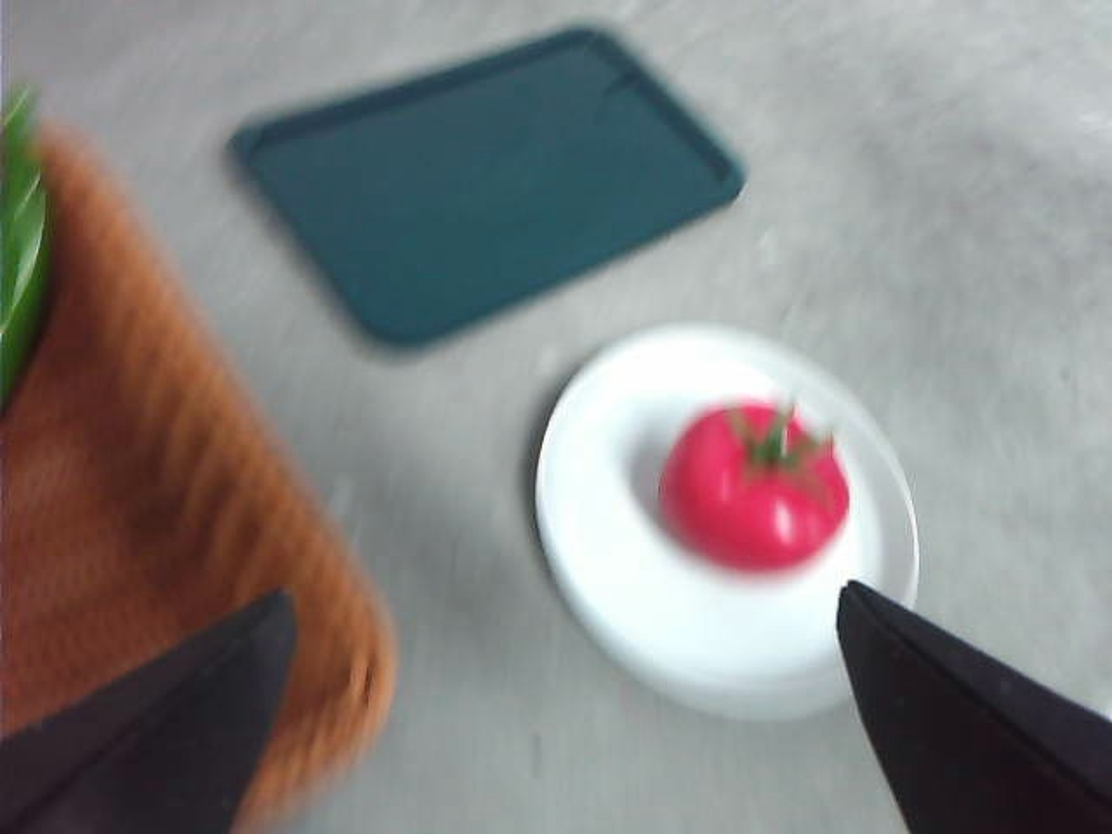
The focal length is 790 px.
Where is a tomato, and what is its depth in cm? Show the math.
Location: (754, 494)
Edges: (684, 431), (822, 544)
Size in pixels = sqrt((822 - 684)**2 + (544 - 431)**2) = 178 px
Actual size ~ 7.3 cm
Depth = focal length * actual size / size in pixels = 790 * 7.3 / 178 = 32.4 cm
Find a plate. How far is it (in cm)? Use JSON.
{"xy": [735, 643], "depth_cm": 35.1}
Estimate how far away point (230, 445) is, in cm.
28.1
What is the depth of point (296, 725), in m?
0.256
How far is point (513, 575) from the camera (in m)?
0.346
